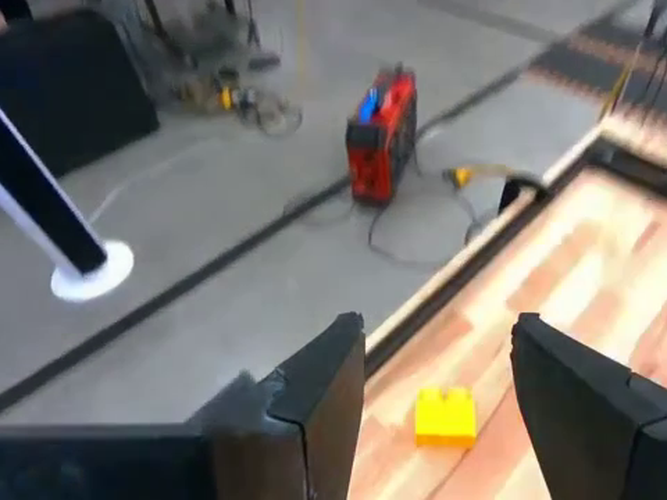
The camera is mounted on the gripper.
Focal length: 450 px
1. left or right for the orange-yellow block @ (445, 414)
Right, no doubt.
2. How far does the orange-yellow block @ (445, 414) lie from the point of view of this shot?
That's 47.6 cm.
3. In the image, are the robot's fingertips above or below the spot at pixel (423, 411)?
In the image, the robot's fingertips are above the spot at pixel (423, 411).
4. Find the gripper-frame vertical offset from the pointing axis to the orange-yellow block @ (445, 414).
Jog 26.7 cm down.
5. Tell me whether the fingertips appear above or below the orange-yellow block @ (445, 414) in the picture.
The fingertips appear above the orange-yellow block @ (445, 414) in the picture.
